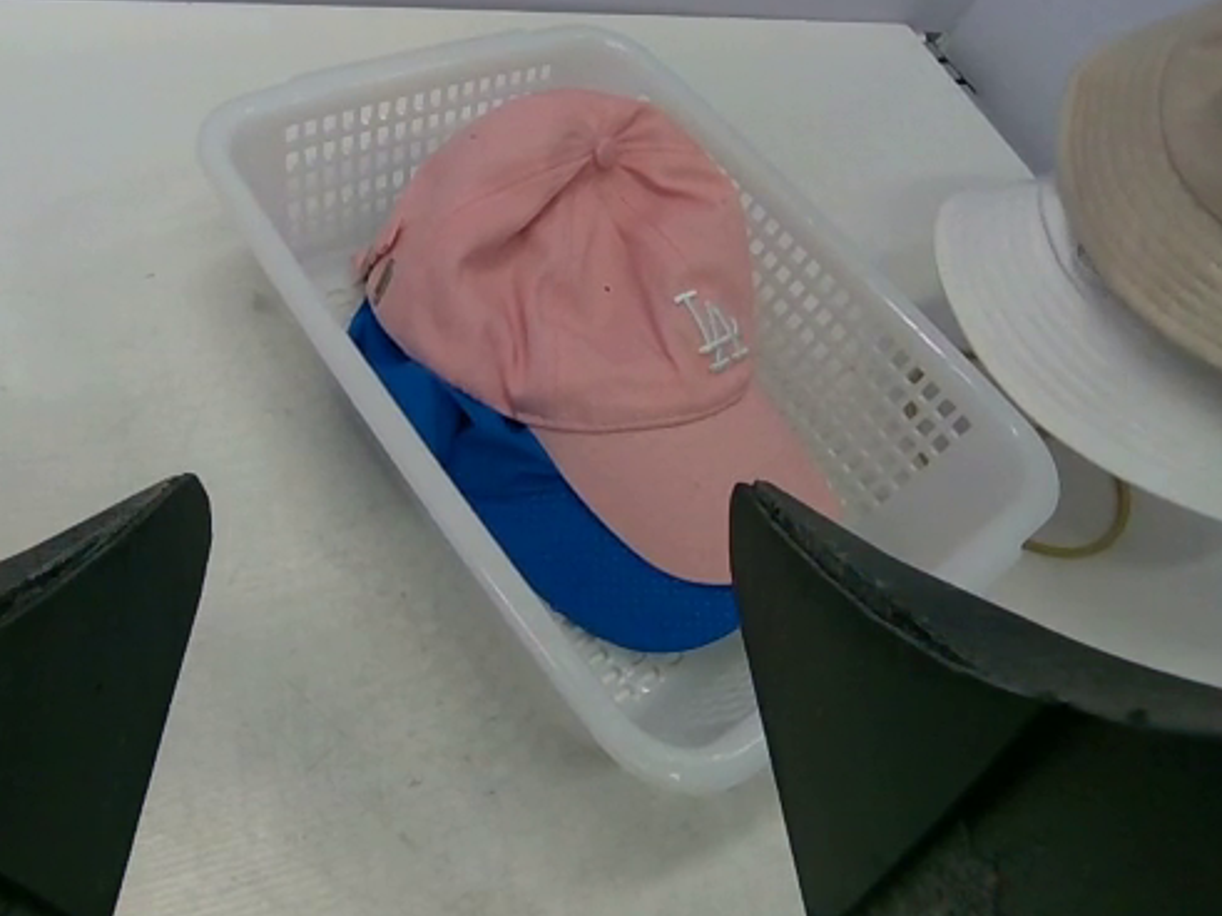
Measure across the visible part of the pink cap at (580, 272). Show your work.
Physical size ≈ 24.6 cm
Edges: (438, 149), (830, 488)
Size in pixels = √((830 − 438)² + (488 − 149)²) = 518 px
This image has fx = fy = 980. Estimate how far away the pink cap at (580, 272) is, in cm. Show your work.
Distance from the camera = focal length × physical size ÷ size in pixels = 980 × 24.6 ÷ 518 = 46.5 cm
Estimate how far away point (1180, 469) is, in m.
0.418
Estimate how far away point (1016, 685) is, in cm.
7.3
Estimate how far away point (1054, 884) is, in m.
0.062
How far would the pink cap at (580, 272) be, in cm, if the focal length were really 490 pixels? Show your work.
Distance from the camera = focal length × physical size ÷ size in pixels = 490 × 24.6 ÷ 518 = 23.3 cm
